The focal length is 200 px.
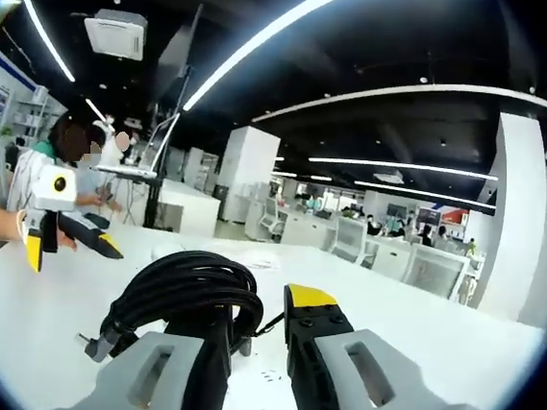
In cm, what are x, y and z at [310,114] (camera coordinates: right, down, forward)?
(73.5, -175.5, 365.4)

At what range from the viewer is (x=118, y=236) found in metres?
0.438

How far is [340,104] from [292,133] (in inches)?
79.25

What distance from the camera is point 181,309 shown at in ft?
0.236

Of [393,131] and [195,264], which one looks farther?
[393,131]

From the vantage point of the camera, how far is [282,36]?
1806 mm

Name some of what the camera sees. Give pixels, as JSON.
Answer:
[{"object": "black cable coil", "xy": [189, 296]}]

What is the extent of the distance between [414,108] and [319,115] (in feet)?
6.096

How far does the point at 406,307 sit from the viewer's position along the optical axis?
43.6cm

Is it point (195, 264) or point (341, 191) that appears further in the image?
point (341, 191)

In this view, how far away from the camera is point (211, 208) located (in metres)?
2.188

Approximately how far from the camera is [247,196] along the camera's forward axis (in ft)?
15.306

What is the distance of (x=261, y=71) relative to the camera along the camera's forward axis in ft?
8.776

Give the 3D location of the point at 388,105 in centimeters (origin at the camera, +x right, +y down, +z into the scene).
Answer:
(174.9, -146.0, 240.8)

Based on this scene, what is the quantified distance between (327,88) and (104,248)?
10.593ft

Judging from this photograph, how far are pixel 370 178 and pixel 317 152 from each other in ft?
5.249

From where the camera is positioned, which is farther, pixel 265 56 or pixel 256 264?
pixel 265 56

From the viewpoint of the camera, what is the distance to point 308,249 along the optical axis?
96.9 cm
